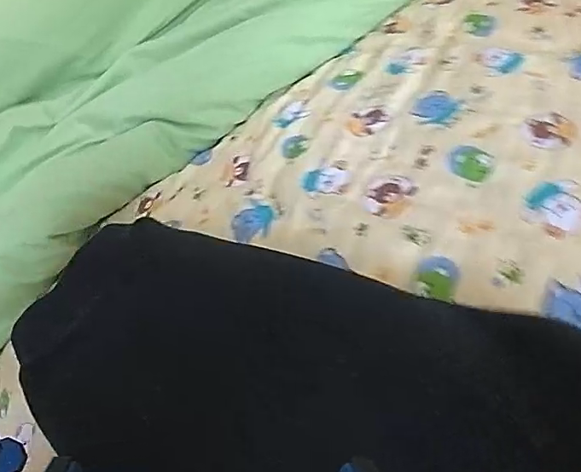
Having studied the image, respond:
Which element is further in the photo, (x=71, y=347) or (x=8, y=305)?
(x=8, y=305)

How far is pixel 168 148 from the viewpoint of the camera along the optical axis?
41.0 centimetres

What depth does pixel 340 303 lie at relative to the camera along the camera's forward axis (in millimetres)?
207

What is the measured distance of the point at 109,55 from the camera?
1.712ft

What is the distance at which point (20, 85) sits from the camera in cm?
49.8

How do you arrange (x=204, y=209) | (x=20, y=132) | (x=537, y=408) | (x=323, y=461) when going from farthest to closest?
(x=20, y=132)
(x=204, y=209)
(x=323, y=461)
(x=537, y=408)

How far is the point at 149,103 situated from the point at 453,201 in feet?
0.842

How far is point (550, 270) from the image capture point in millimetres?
202

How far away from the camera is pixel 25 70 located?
492 millimetres

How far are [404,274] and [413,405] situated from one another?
84mm

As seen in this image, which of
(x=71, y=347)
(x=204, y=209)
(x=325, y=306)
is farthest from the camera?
(x=204, y=209)

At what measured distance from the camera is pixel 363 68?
38.0 cm

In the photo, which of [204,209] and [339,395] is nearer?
[339,395]

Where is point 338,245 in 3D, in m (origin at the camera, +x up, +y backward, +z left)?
(-0.005, -0.274, -0.025)

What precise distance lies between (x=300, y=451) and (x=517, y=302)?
10.6 centimetres

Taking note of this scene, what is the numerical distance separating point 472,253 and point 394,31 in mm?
240

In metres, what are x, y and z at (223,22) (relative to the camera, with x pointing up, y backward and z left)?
(0.184, -0.422, 0.051)

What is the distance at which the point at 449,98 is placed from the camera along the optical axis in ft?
1.004

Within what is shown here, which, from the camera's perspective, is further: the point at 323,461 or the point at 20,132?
the point at 20,132

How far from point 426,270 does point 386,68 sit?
18.6cm

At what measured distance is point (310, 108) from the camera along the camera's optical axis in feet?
1.233

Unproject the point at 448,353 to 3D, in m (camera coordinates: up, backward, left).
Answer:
(-0.038, -0.173, -0.055)

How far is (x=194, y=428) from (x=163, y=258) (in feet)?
0.339
